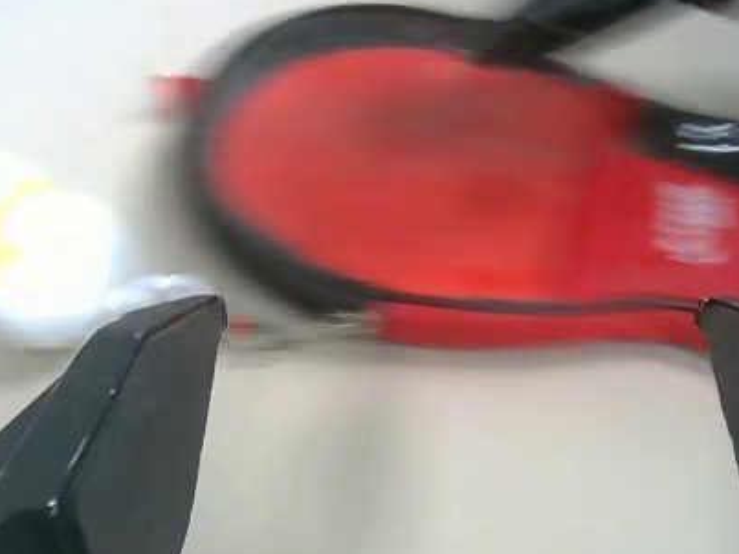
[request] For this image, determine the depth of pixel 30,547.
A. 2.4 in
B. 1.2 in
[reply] A.
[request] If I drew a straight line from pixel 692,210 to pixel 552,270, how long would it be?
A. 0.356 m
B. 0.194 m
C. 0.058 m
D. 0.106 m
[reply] C.
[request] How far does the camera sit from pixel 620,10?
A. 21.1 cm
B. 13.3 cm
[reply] A.
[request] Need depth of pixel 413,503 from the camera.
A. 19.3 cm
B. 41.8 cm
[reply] A.
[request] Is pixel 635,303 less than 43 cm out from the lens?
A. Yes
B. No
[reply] A.
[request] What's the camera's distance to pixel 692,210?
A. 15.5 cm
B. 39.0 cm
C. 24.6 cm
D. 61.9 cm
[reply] C.
